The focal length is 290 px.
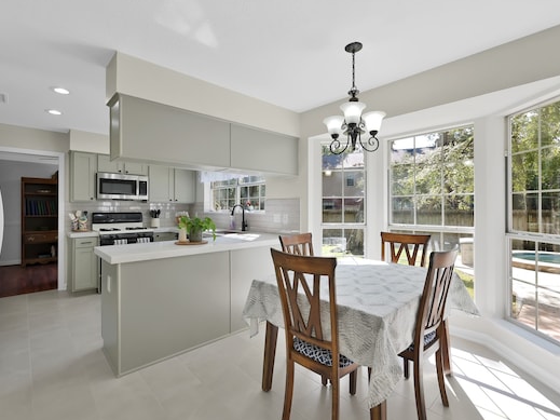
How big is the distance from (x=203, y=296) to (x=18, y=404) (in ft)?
4.34

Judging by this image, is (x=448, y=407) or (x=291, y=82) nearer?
(x=448, y=407)

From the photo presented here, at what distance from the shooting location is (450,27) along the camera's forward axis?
1.90m

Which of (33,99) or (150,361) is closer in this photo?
(150,361)

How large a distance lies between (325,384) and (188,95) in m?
2.56

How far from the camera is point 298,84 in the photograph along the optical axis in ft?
9.13

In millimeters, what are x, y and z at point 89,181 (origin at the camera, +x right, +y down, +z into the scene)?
(-2875, -425, 4362)

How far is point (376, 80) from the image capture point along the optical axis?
8.90ft

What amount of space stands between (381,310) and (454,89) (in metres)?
1.94

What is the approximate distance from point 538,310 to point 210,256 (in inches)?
107

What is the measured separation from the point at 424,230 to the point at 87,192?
460 cm

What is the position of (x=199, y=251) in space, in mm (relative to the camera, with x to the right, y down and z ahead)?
(-713, 358, 2567)

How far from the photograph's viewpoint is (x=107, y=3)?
165 centimetres

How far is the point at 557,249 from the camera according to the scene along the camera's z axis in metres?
2.18

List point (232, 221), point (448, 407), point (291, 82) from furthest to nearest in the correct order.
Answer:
point (232, 221) → point (291, 82) → point (448, 407)

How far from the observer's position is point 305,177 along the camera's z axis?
3.59 metres

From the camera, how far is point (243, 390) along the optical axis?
2.02m

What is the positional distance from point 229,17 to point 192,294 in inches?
82.9

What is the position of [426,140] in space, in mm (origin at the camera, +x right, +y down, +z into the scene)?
(1543, -730, 3101)

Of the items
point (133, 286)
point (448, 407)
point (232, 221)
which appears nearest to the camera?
point (448, 407)

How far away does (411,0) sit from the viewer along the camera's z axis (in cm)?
165

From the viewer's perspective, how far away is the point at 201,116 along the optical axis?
2.75 meters
